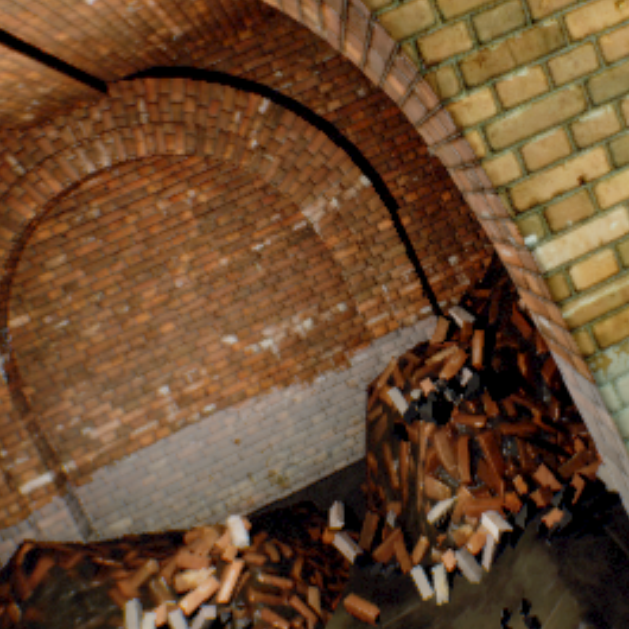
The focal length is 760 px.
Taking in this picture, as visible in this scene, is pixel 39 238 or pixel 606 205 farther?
pixel 39 238

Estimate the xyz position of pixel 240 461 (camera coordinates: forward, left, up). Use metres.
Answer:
(8.00, 0.65, -1.40)

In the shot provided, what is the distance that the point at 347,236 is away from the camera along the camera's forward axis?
731cm

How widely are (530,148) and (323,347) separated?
590cm

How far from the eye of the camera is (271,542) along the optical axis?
709cm

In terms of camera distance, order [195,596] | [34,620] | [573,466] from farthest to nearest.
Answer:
[34,620] → [195,596] → [573,466]

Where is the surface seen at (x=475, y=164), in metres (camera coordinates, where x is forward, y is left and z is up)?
(2.05, -0.46, 0.42)

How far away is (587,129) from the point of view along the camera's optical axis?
196 cm

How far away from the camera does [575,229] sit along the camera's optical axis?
203 centimetres

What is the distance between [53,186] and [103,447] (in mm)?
2556

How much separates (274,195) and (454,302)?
2069mm

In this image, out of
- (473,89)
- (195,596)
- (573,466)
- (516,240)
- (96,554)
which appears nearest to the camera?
(473,89)

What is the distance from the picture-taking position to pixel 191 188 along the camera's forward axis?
7605mm

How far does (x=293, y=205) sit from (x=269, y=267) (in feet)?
2.15

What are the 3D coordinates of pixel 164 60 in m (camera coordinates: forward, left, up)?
(7.00, 1.31, 2.34)

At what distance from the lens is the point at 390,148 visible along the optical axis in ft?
23.5

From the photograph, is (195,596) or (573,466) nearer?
(573,466)

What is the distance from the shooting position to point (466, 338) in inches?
269

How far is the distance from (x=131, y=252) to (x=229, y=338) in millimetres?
1242

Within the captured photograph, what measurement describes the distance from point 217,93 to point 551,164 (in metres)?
5.48

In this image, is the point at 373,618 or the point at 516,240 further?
the point at 373,618

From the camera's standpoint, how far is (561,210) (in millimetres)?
2018

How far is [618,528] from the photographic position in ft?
15.4
